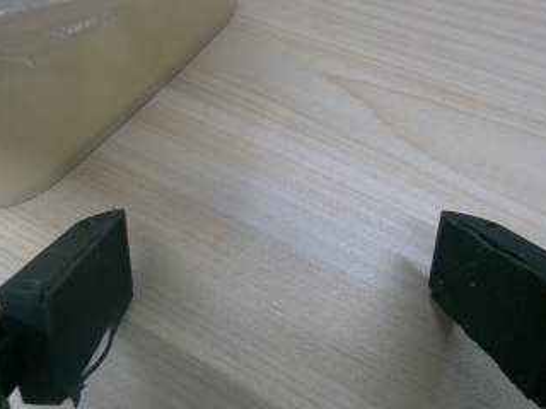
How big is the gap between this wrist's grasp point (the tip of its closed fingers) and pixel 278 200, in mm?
8

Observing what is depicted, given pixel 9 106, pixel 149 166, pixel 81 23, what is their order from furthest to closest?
pixel 149 166 > pixel 9 106 > pixel 81 23

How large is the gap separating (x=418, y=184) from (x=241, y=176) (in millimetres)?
57

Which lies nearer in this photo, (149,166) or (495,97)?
(149,166)

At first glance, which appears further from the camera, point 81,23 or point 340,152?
point 340,152

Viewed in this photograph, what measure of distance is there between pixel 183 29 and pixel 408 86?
86 mm

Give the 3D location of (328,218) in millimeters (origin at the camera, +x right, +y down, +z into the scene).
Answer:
(17, 4, 114)

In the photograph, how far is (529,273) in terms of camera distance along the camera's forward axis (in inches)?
2.58

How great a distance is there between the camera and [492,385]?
3.70 inches

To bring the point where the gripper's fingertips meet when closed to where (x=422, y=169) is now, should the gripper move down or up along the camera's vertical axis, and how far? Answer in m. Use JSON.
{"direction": "up", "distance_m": 0.018}

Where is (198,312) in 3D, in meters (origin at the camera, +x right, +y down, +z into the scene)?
(-0.020, 0.029, 0.098)

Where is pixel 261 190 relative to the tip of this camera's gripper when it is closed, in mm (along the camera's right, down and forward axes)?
(-4, -11, 5)

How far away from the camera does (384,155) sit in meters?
0.127

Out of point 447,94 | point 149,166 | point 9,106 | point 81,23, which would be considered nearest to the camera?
point 81,23

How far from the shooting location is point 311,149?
12.6 cm

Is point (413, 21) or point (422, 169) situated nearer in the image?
point (422, 169)

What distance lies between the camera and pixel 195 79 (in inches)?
5.51

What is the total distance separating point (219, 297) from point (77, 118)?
68 mm

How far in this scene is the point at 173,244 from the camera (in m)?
0.107

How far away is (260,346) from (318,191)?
5.0cm

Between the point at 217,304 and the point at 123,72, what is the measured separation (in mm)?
77

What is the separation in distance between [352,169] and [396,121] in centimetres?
2.7

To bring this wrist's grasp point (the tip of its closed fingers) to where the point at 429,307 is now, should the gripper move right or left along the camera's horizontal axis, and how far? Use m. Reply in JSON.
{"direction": "right", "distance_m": 0.041}

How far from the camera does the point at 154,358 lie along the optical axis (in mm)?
92

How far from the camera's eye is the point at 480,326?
7.7cm

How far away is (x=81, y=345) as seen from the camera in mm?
63

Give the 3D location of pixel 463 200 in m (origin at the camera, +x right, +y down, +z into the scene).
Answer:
(0.059, -0.001, 0.119)
